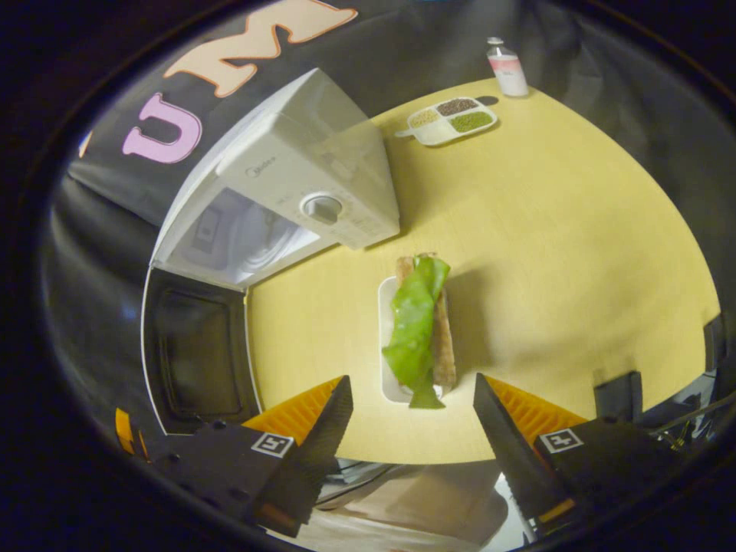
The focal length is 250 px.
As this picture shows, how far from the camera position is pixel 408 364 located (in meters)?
0.14

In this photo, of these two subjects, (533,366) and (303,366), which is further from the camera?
(303,366)

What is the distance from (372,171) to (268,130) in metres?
0.17

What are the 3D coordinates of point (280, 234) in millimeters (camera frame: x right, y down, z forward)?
(-169, -90, 445)

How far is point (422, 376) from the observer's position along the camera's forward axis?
14.2cm

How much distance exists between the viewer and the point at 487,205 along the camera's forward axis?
0.28m

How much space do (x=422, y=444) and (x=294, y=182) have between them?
1.232 feet

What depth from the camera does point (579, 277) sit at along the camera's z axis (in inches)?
7.77

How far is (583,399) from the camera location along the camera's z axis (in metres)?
0.15

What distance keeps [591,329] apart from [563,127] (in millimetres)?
365

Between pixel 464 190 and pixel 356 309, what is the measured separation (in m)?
0.25

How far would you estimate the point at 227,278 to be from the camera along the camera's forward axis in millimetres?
478

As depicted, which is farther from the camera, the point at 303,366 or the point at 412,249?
the point at 303,366

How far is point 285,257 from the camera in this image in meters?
0.43

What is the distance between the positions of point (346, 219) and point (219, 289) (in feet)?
1.21

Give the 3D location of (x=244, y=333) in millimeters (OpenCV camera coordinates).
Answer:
(-280, 137, 480)

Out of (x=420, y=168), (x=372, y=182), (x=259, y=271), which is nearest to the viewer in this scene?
(x=372, y=182)

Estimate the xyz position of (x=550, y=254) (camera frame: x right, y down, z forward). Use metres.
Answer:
(0.207, -0.031, 0.224)

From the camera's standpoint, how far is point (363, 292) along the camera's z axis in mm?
356

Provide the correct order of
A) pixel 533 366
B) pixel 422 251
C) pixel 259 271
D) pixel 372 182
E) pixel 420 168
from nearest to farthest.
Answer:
pixel 533 366 < pixel 372 182 < pixel 422 251 < pixel 420 168 < pixel 259 271

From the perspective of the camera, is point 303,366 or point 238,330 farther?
point 238,330

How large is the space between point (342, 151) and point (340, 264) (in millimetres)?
210

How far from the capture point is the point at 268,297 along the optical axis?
0.49m
